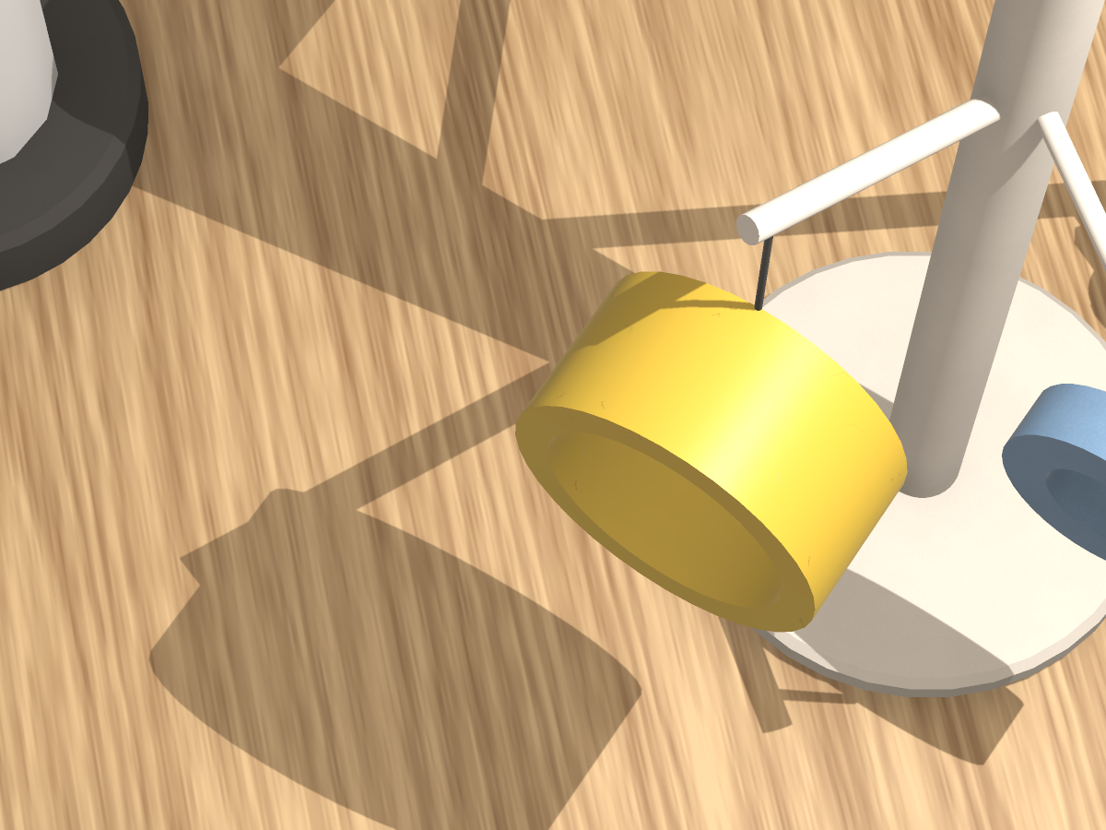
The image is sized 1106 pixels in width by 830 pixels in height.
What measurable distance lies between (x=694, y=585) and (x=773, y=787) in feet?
0.544

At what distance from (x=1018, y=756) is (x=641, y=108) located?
0.878 ft

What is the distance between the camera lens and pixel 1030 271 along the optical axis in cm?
118.9

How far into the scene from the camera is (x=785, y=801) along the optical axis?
3.648 feet

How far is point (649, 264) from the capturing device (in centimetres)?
118.9

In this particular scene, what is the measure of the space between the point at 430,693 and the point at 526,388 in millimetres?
114

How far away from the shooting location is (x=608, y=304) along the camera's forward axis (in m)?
0.937

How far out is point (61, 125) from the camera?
116.9 cm

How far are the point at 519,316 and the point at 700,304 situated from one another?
27.2 centimetres

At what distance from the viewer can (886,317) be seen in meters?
1.166

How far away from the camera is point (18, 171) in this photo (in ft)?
3.810

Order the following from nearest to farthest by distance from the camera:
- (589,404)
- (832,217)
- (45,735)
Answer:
(589,404) < (45,735) < (832,217)

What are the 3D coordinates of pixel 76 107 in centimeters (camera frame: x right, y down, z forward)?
(-16.3, -10.5, 117.1)

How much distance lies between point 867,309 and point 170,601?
0.255m

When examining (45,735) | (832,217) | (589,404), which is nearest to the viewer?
(589,404)

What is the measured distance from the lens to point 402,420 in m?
1.164

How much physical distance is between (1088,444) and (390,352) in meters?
0.311

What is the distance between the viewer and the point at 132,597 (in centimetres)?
113.8

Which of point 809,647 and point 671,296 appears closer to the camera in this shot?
point 671,296

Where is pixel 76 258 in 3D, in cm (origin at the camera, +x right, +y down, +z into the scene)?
(-16.5, -5.4, 118.7)

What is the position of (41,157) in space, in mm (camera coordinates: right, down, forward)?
(-173, -87, 1164)
